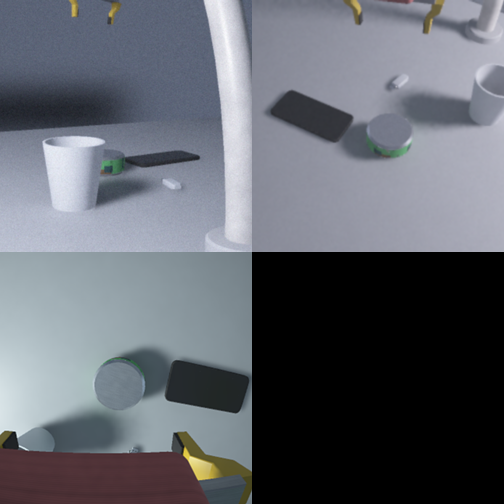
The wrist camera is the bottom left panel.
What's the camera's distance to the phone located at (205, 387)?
Approx. 36.6 centimetres.
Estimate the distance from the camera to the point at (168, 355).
Approx. 36.6 centimetres.
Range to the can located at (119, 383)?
Approx. 34.7 centimetres.
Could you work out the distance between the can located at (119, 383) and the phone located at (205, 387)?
Approx. 15.1 centimetres.
